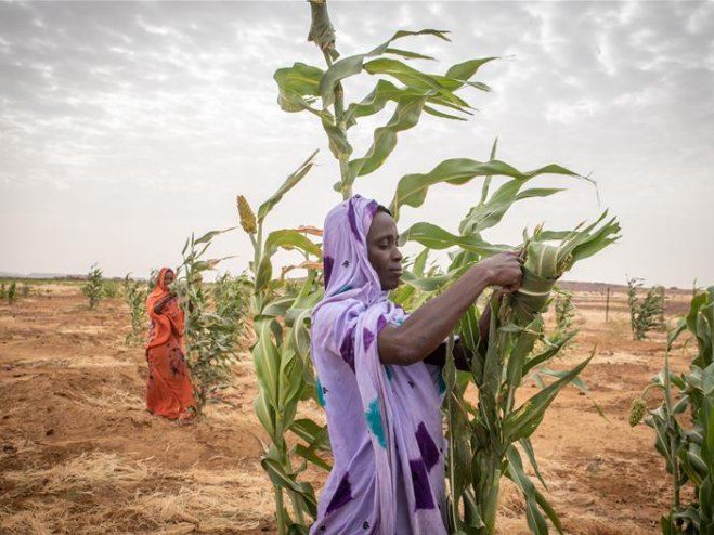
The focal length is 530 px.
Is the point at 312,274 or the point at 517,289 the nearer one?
the point at 517,289

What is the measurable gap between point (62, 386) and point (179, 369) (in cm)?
210

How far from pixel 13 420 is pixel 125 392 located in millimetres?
1842

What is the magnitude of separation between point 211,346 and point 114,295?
2575 cm

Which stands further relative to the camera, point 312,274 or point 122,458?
point 122,458

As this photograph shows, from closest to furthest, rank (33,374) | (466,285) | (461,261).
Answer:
1. (466,285)
2. (461,261)
3. (33,374)

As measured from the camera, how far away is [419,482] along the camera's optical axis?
1401mm

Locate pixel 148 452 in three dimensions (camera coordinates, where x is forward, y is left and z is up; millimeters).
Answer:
(5085, 2001, -1778)

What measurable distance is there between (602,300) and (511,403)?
5748 centimetres

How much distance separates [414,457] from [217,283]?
5928mm

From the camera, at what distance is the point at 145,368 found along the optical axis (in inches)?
383

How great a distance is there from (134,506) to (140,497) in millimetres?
208

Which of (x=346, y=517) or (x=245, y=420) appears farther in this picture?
(x=245, y=420)

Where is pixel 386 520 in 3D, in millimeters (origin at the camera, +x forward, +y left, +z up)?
(1355, -75, -650)

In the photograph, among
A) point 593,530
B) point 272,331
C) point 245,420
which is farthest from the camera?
point 245,420

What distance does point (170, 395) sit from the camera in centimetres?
636

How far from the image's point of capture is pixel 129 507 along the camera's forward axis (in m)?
3.77

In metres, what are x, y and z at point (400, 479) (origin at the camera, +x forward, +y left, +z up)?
(1.40, -0.12, -0.56)

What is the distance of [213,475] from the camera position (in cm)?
450

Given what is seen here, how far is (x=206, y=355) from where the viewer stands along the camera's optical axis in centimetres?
597

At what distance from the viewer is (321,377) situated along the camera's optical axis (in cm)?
151

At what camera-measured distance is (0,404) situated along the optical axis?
659 centimetres

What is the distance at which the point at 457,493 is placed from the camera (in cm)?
155
